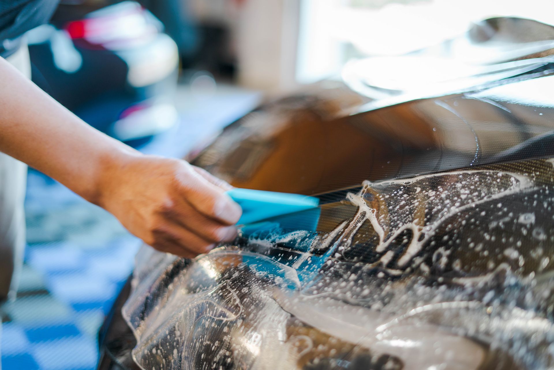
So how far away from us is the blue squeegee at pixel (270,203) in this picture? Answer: 0.457m or so.
